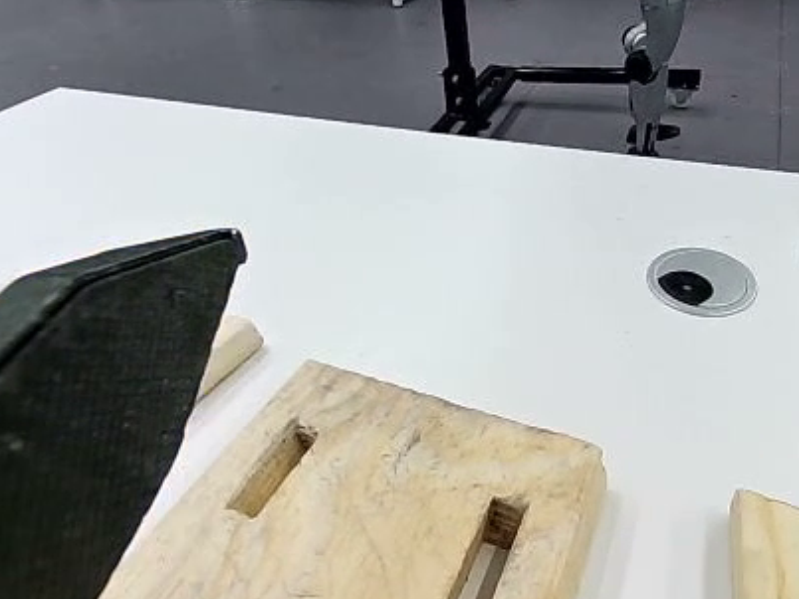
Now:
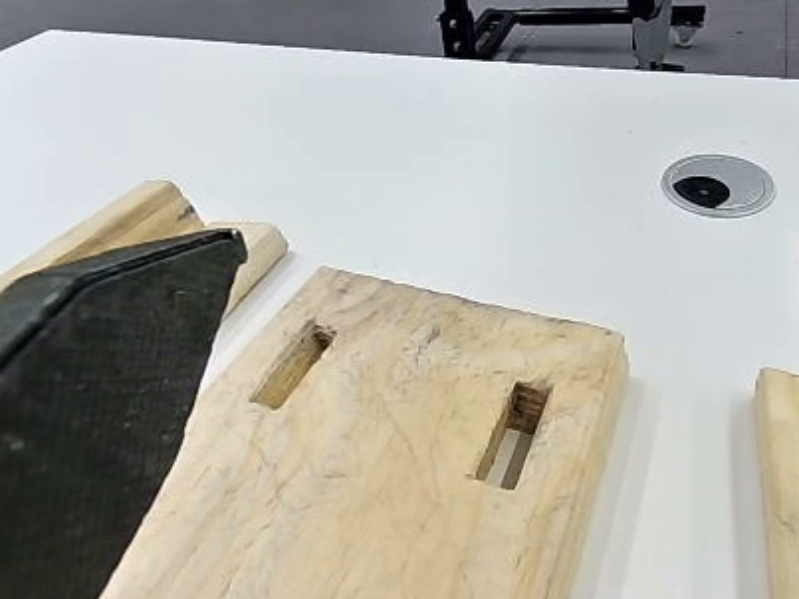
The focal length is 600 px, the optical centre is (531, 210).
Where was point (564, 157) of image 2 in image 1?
[553, 245]
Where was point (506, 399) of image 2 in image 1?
[482, 517]
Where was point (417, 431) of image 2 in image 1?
[391, 549]
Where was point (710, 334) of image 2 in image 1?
[689, 443]
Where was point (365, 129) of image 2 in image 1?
[361, 207]
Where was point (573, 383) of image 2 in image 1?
[549, 501]
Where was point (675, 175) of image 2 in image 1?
[660, 269]
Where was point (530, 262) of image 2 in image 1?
[514, 357]
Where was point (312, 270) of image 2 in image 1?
[298, 364]
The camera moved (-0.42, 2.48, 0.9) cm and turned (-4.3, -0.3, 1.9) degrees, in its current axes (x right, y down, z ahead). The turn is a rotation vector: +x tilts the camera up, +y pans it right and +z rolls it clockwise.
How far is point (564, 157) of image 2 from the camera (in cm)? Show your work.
Match in image 1: (553, 245)
Lens distortion: small
Without the rotation = (553, 245) rotated by (4.3, 0.3, -1.9) degrees = (557, 199)
Shift in y = 199 - 157 = 42 px
Pixels from centre = 199 - 210 = -11 px
Depth = (focal length * move down - pixels from centre * move ahead) / shift = (600 * 2.48 - (-11) * 0.9) / 42 = (1488 - (-9.9)) / 42 = 1497.9 / 42 = 35.7 cm
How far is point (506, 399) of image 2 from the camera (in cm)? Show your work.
Match in image 1: (482, 517)
Lens distortion: small
Without the rotation = (482, 517) rotated by (4.3, 0.3, -1.9) degrees = (496, 463)
Shift in y = 463 - 399 = 64 px
Pixels from centre = 463 - 210 = 253 px
Depth = (focal length * move down - pixels from centre * move ahead) / shift = (600 * 2.48 - 253 * 0.9) / 64 = (1488 - 227.7) / 64 = 1260.3 / 64 = 19.7 cm
